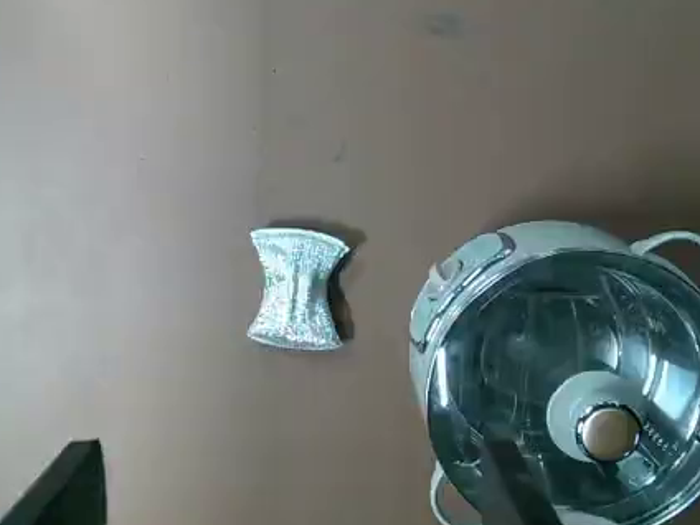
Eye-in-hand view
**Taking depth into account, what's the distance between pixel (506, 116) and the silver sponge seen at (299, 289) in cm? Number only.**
25.2

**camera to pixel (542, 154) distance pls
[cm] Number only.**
59.3

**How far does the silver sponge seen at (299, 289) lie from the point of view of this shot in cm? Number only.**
61.2

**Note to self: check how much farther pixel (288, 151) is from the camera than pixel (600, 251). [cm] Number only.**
12.1

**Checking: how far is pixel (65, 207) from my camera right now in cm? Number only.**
62.0

